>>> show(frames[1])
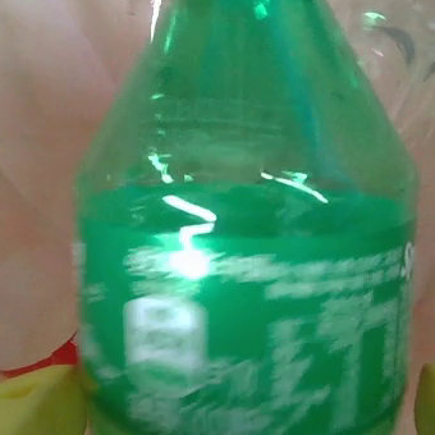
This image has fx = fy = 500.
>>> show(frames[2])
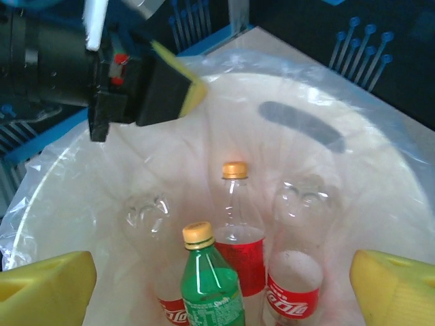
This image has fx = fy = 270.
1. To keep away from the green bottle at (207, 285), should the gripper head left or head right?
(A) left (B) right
B
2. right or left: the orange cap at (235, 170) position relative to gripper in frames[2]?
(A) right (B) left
A
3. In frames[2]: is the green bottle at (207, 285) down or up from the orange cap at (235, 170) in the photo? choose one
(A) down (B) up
A
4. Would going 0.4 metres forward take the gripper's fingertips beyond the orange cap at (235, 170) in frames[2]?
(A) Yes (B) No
A
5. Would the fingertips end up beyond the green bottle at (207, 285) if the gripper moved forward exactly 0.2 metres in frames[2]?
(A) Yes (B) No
A
